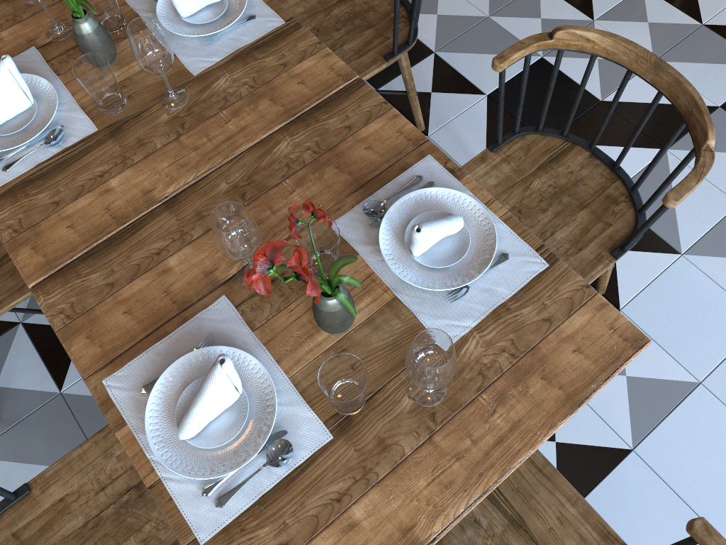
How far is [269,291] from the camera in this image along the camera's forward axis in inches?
36.7

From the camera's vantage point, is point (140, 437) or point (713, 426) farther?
point (713, 426)

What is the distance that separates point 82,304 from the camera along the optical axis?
123cm

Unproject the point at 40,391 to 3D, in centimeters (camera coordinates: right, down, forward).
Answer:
(-100, 45, 194)

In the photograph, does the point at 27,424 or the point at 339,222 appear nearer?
the point at 339,222

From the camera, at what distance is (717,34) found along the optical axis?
98.8 inches

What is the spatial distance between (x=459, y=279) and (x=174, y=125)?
0.74 m

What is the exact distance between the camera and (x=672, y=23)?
8.36 feet

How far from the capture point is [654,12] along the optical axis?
2.58 m

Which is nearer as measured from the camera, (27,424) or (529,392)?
(529,392)

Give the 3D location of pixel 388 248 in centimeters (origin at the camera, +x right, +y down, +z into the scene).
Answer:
(5, 1, 124)

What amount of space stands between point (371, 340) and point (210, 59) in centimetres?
82

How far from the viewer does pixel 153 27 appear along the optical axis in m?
1.33

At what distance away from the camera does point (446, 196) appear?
1.29m

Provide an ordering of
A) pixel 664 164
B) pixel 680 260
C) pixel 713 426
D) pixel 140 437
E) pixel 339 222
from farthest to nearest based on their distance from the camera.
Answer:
pixel 664 164, pixel 680 260, pixel 713 426, pixel 339 222, pixel 140 437

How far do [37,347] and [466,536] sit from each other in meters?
1.49

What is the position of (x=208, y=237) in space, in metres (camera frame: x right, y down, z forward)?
(-0.32, -0.02, 1.29)

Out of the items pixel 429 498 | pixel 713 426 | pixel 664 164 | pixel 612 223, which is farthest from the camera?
pixel 664 164

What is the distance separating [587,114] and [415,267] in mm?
1442

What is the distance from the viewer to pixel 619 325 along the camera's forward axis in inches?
45.5

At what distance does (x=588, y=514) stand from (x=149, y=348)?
0.93 m

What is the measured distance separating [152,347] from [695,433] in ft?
4.97

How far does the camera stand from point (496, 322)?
1.17 m
